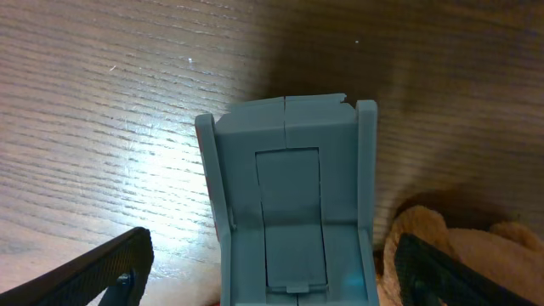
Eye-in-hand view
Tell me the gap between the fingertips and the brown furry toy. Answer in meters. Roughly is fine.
approx 0.10 m
